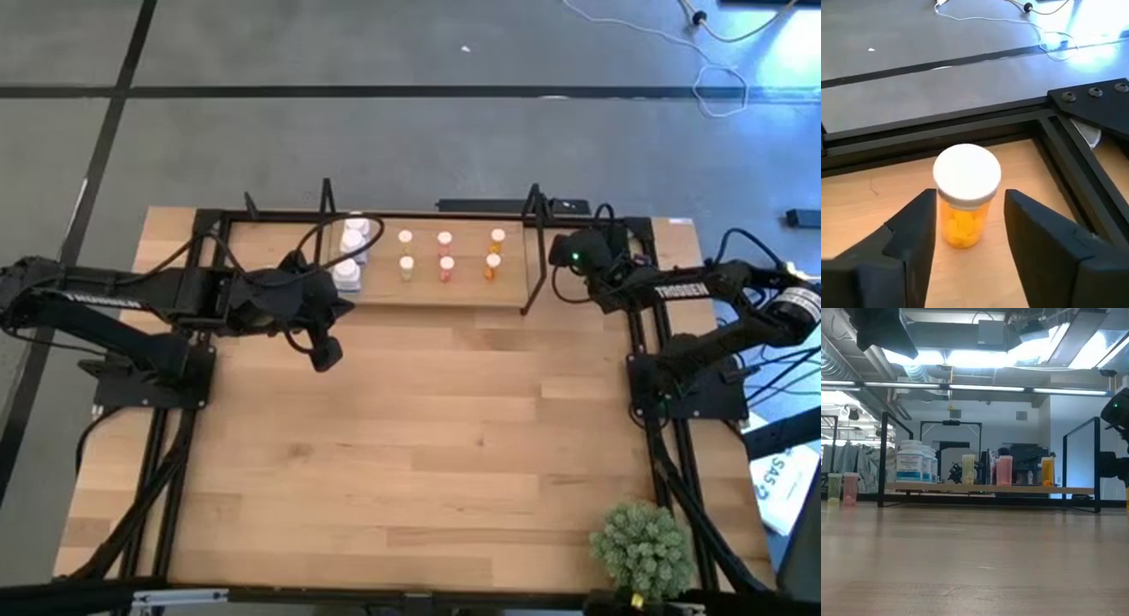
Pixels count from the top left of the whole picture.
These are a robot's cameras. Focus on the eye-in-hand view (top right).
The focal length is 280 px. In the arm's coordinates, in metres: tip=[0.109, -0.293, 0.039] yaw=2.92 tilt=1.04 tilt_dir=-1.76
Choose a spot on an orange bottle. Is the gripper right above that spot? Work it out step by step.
Orange bottle: at (966, 196)
Spot straight below the gripper: (970, 200)
Offset right in the picture ≈ -0.002 m
Offset up in the picture ≈ -0.004 m
Picture right, in the arm's axes = (cos(yaw), sin(yaw)) = (cos(2.92), sin(2.92)) = (-0.976, 0.220)
Picture up, in the arm's axes = (-sin(yaw), cos(yaw)) = (-0.220, -0.976)
Move = offset right * picture right + offset up * picture up = -0.002 * (-0.976, 0.220) + (-0.004) * (-0.220, -0.976) = (0.003, 0.003) m
New position = tip + move = (0.109, -0.293) + (0.003, 0.003) = (0.112, -0.290) m
Length of the move = sqrt(0.003^2 + 0.003^2) = 0.004 m
Lined up (within 0.02 m)? 0.004 < 0.02, so yes
